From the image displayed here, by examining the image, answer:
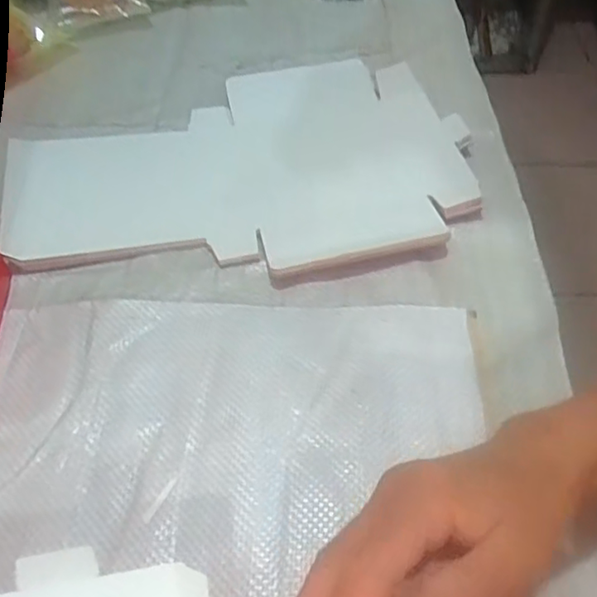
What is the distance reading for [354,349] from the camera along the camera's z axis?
1.265ft

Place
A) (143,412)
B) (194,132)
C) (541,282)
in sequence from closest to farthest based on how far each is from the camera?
(143,412) → (541,282) → (194,132)

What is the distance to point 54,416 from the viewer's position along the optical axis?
36.9cm

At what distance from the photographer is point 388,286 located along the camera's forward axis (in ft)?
1.39

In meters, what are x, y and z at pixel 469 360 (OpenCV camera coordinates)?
(0.104, 0.038, 0.380)

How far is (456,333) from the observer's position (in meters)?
0.39

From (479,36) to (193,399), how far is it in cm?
161.1

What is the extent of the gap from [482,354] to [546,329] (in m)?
0.05

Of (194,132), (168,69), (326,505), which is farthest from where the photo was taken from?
(168,69)

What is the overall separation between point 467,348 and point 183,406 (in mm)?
176

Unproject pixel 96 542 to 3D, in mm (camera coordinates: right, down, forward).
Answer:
(-104, 126, 322)

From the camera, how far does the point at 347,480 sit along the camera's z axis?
336 millimetres

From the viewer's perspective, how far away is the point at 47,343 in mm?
401

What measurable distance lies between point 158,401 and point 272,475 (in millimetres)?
84

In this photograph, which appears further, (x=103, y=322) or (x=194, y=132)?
(x=194, y=132)

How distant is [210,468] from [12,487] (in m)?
0.11

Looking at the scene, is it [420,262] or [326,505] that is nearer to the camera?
[326,505]

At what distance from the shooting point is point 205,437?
1.169 feet

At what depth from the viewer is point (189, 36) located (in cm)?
64.0

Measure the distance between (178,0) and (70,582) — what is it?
23.92 inches

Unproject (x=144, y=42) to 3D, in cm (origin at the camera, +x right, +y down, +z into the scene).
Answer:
(-15.9, -26.5, 64.7)

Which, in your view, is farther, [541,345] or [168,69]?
[168,69]

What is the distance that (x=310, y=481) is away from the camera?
337 millimetres
